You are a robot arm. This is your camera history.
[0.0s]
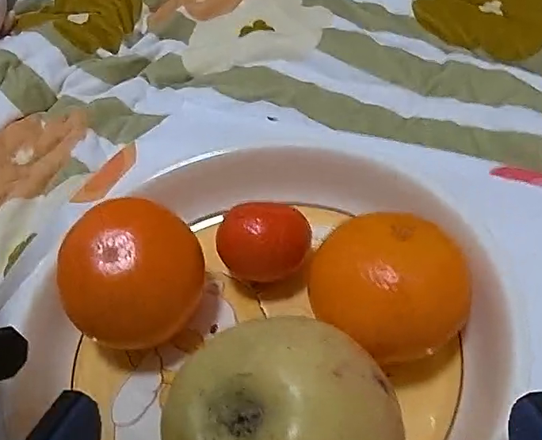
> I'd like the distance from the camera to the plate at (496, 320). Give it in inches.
6.0 inches
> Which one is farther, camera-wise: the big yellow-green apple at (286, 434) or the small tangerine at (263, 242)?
the small tangerine
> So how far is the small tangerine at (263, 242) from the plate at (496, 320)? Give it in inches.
3.6 inches
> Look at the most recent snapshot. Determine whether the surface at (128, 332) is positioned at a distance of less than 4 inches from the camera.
no
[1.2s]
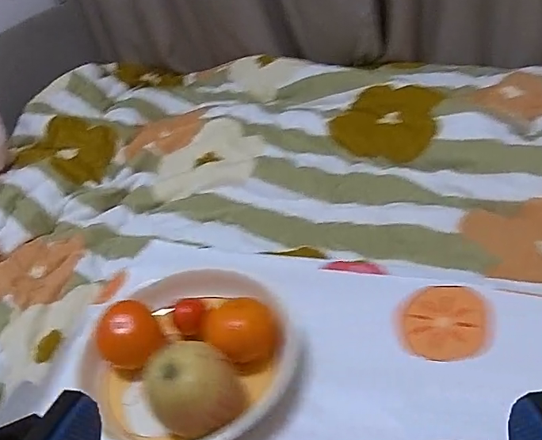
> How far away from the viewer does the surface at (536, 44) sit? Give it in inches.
44.5 inches
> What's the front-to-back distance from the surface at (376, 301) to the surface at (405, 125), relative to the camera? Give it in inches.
21.0 inches
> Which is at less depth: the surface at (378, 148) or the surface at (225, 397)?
the surface at (225, 397)
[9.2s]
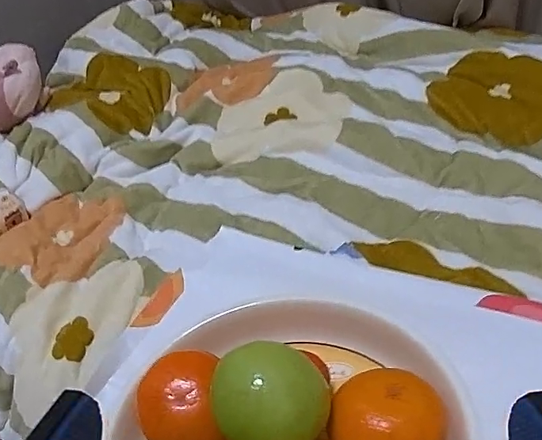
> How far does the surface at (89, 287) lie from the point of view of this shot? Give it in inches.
26.2 inches
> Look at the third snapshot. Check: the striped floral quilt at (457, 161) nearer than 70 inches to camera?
yes
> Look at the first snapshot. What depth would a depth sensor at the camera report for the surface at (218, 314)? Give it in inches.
8.0 inches
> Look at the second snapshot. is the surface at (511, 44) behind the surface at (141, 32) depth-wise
no
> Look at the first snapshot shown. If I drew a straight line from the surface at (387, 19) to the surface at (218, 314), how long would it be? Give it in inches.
27.2 inches
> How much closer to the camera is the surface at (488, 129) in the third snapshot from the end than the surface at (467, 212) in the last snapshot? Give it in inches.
3.3 inches
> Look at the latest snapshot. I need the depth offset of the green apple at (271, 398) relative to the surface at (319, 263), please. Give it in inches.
-6.8 inches
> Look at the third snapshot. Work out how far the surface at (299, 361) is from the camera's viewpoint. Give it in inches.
8.2 inches
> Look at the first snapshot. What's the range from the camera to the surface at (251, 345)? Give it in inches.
4.8 inches
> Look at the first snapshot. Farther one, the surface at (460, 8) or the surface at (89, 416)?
the surface at (460, 8)
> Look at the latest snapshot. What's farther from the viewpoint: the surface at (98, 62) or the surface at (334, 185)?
the surface at (98, 62)
